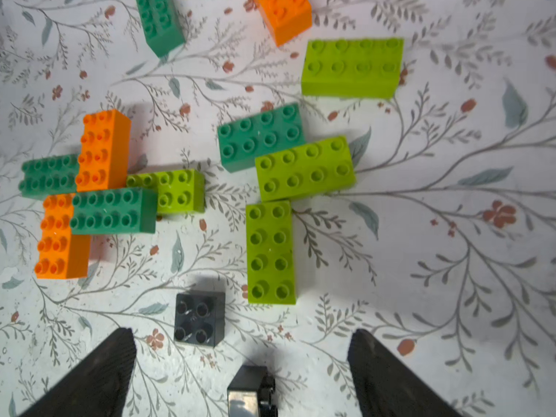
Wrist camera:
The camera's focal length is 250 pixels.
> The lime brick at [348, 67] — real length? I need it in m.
0.063 m
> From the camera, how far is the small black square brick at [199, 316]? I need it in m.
0.169 m
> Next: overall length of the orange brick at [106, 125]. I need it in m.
0.061 m
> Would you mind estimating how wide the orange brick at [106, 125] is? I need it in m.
0.037 m
